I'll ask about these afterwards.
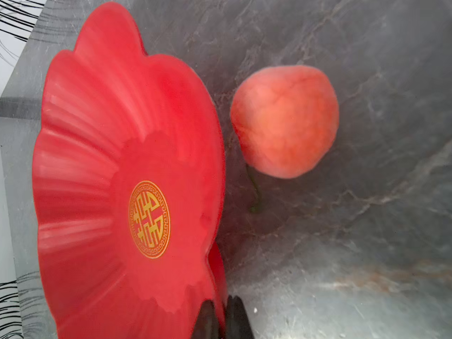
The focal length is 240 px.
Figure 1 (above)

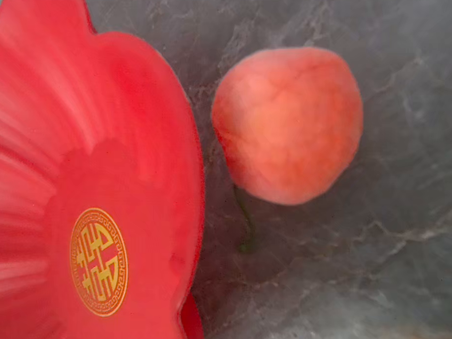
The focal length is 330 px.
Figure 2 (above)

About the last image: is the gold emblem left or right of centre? Left.
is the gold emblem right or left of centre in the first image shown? Left.
